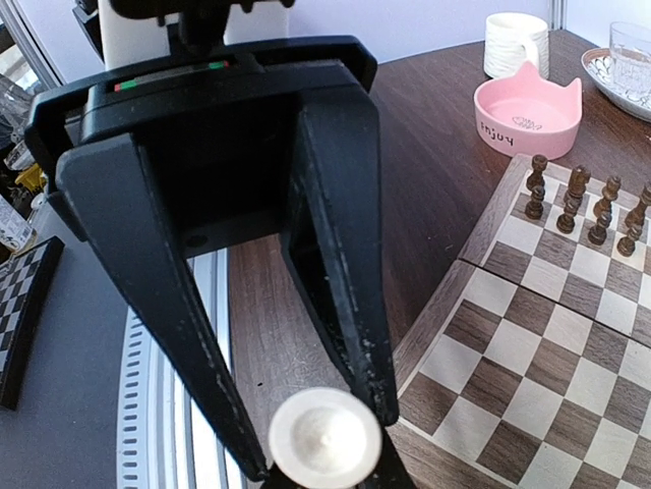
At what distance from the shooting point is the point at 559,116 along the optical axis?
332 millimetres

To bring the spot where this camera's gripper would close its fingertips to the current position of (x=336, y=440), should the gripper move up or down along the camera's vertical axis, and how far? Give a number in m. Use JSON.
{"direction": "up", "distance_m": 0.017}

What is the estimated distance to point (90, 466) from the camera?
0.222 meters

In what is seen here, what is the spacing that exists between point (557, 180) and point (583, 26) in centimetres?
55.8

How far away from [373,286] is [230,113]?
50mm

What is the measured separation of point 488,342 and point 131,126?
218 mm

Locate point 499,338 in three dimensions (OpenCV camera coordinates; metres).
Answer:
(0.109, 0.063, 0.198)

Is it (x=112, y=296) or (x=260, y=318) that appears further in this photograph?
(x=112, y=296)

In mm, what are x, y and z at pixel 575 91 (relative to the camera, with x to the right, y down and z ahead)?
(276, -169, 295)

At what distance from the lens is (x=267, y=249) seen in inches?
13.18

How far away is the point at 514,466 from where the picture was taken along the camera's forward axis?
0.486ft

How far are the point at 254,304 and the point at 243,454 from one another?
24.3 cm

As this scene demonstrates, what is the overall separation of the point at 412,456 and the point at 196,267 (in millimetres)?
274

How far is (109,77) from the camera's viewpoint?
6.8 cm

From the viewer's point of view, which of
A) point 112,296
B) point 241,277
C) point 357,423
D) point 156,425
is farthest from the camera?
point 112,296

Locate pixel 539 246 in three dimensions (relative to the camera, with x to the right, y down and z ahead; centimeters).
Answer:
(15.9, 0.4, 22.9)

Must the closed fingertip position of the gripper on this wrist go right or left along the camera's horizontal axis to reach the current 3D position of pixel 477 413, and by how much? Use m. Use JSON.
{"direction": "right", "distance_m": 0.086}

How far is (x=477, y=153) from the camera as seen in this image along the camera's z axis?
1.125ft

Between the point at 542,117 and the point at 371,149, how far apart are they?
1.249 ft

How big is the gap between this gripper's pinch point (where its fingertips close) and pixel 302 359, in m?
0.167

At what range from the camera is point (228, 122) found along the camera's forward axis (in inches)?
2.92

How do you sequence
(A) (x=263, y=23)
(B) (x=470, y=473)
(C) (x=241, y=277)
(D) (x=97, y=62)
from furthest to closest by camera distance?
1. (D) (x=97, y=62)
2. (C) (x=241, y=277)
3. (B) (x=470, y=473)
4. (A) (x=263, y=23)

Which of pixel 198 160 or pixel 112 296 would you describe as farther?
pixel 112 296

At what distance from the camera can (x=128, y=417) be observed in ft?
0.819

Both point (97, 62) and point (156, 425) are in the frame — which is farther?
point (97, 62)

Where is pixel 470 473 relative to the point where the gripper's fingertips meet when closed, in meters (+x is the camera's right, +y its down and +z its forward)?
(0.078, 0.077, 0.062)

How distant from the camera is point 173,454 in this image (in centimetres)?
22.1
